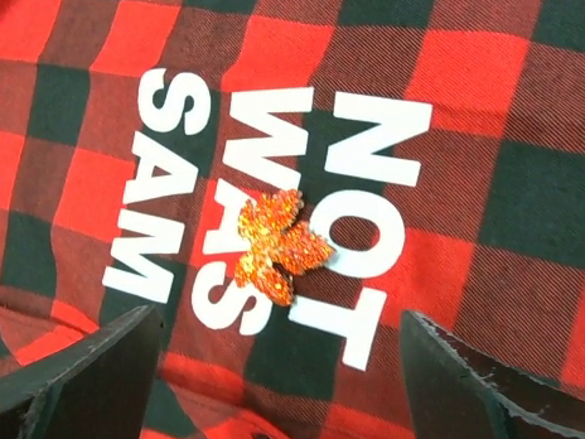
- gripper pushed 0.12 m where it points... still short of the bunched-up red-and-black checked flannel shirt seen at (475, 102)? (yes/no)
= no
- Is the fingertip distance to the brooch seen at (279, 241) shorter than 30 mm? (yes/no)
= no
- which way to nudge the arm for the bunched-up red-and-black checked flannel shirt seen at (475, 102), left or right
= right
